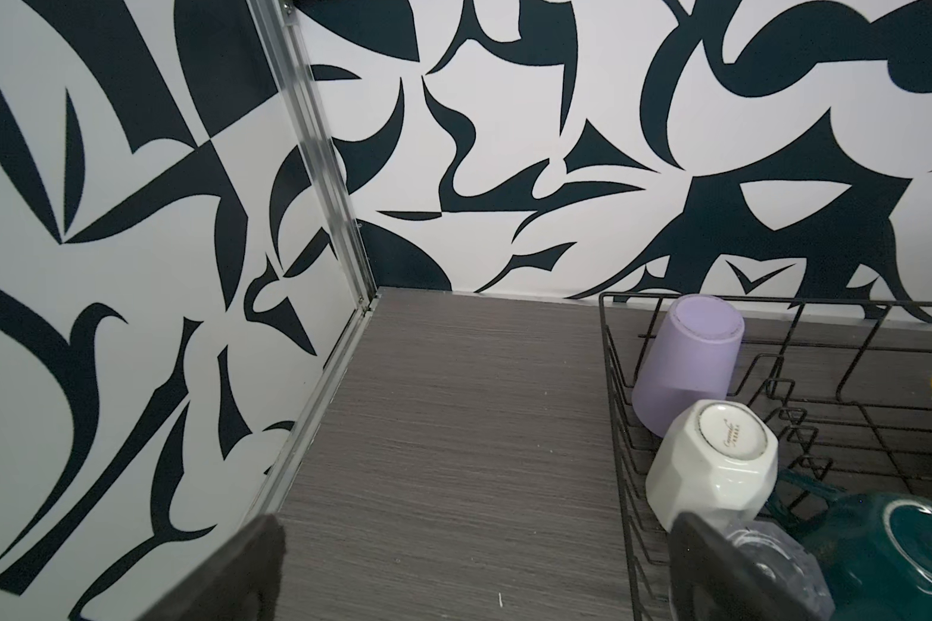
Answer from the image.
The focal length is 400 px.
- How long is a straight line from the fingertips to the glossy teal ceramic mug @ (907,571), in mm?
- 295 mm
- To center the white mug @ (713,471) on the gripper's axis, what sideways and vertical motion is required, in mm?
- 172 mm to the right / 131 mm down
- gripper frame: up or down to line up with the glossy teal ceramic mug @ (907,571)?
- down
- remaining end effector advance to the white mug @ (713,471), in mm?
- 140 mm
